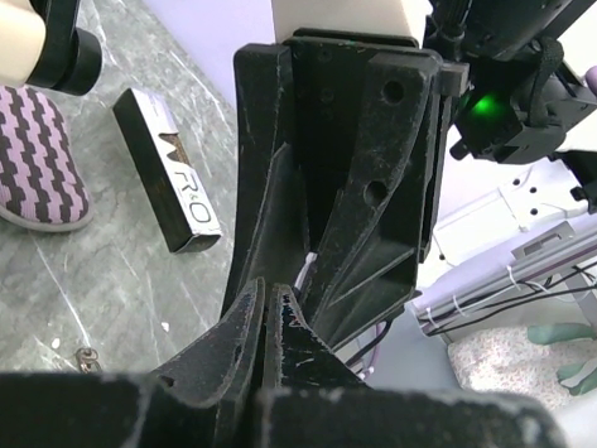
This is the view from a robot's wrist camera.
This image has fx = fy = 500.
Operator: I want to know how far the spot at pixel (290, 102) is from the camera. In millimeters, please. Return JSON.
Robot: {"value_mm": 185}
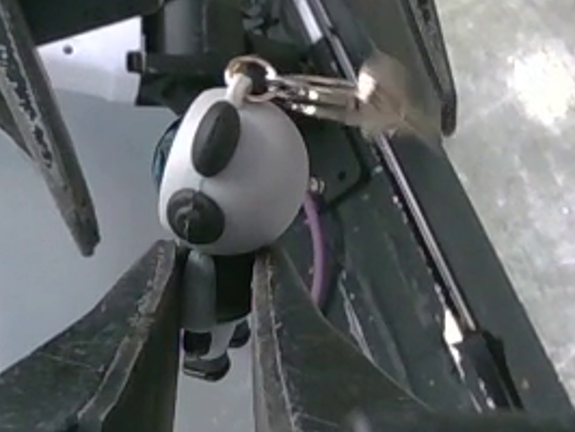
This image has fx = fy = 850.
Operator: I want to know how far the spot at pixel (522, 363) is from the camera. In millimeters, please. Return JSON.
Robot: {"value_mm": 494}
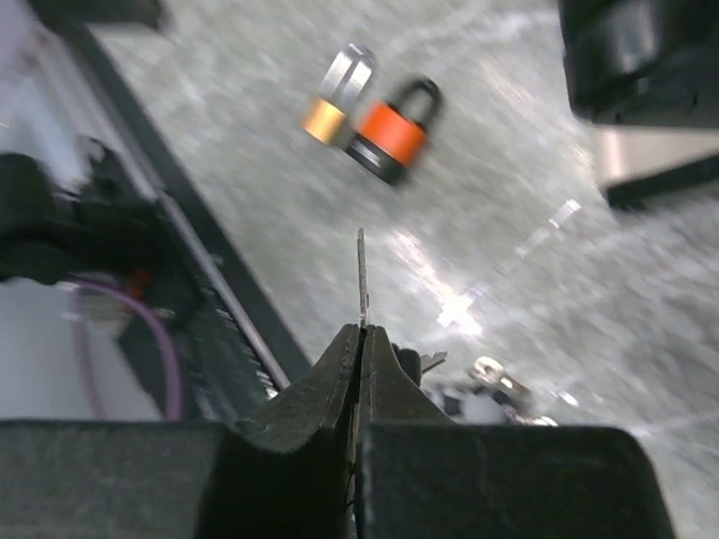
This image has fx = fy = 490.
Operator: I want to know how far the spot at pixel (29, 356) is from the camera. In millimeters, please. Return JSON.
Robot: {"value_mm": 555}
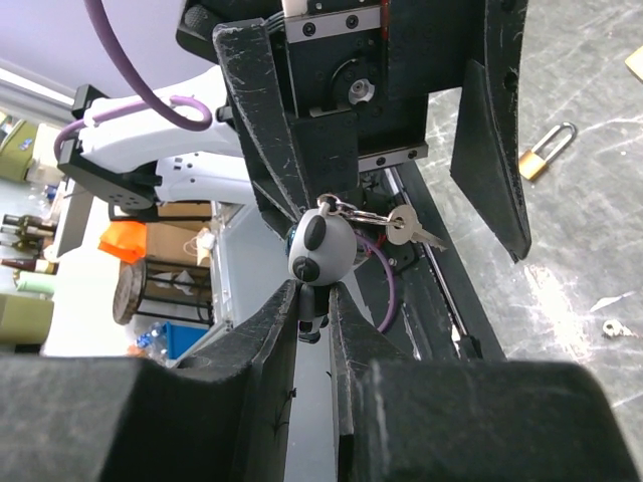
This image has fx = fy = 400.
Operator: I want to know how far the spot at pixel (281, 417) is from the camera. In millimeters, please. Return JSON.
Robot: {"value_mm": 95}
